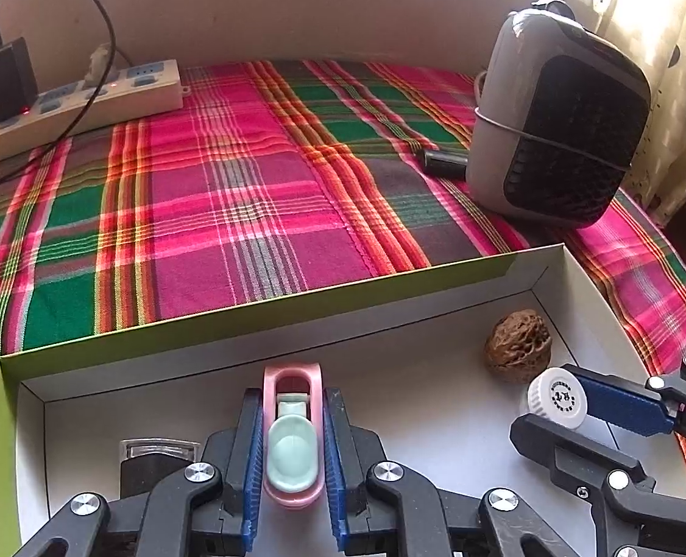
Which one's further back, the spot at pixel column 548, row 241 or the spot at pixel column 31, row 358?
The spot at pixel column 548, row 241, by depth.

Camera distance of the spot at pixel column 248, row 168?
Estimated at 215 millimeters.

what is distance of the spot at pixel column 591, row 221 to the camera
It's roughly 218 millimeters from the lens.

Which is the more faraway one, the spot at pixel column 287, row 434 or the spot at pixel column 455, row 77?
That's the spot at pixel column 455, row 77.

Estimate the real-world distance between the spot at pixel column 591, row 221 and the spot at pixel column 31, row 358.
I get 309 millimeters.

